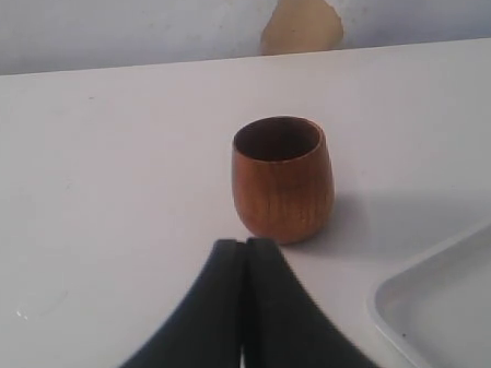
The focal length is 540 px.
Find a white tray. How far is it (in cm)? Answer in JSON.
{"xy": [486, 312], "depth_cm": 32.3}
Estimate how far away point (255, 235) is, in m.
0.393
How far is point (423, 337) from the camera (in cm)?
31.3
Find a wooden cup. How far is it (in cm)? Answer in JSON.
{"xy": [282, 168], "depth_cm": 35.7}
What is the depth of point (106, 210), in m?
0.465
